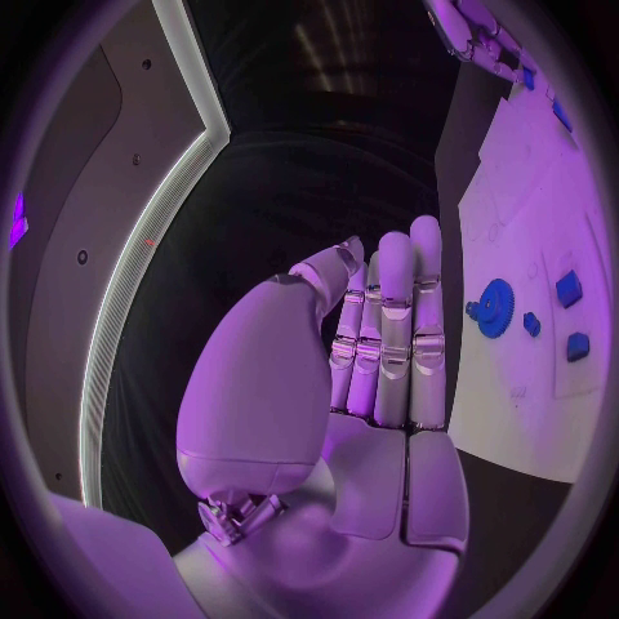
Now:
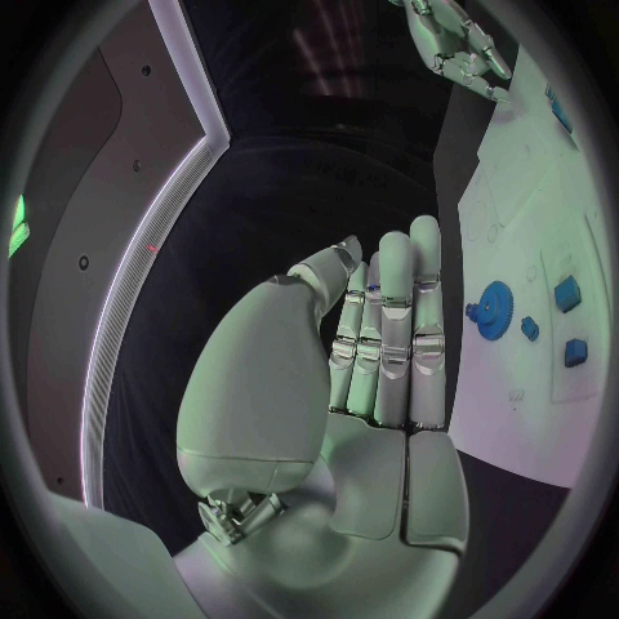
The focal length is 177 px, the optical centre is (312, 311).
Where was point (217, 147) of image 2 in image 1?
[217, 142]
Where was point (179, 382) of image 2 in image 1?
[178, 377]
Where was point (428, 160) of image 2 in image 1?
[429, 159]
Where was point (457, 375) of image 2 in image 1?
[456, 373]
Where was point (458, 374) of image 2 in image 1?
[457, 372]
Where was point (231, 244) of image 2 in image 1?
[231, 239]
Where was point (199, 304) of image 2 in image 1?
[198, 300]
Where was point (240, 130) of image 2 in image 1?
[240, 125]
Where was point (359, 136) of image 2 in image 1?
[360, 133]
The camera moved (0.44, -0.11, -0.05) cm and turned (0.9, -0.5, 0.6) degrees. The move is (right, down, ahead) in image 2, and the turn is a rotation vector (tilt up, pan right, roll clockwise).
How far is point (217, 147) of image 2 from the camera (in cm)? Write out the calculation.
Same point in image 1: (217, 142)
Lens distortion: too large to triangulate
Estimated depth ≈ 102.8 cm
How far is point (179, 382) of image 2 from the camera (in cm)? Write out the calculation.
Same point in image 1: (178, 377)
Lens distortion: too large to triangulate
Estimated depth ≈ 64.6 cm
